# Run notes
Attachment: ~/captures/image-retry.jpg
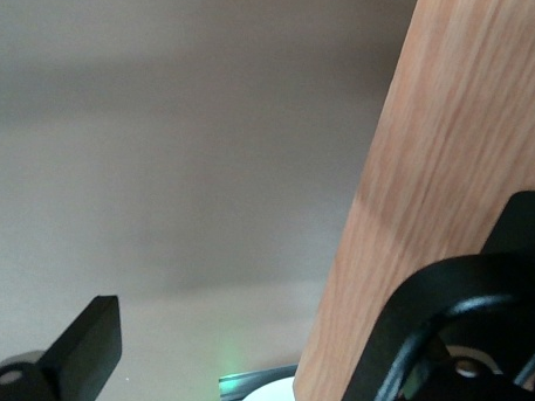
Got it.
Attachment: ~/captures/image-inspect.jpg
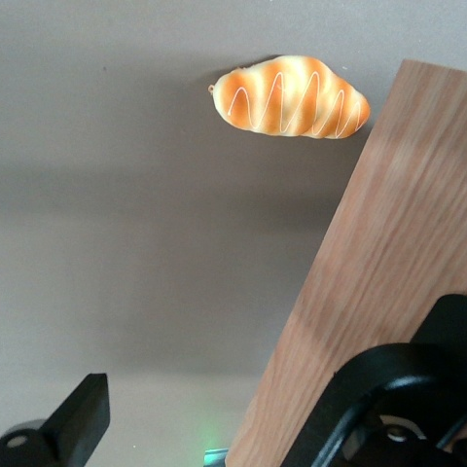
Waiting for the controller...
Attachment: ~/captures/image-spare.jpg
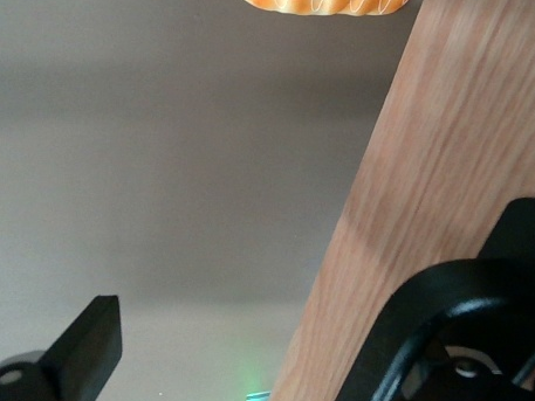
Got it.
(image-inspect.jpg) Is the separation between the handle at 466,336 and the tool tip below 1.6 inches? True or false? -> false
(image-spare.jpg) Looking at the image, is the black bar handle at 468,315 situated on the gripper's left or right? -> right
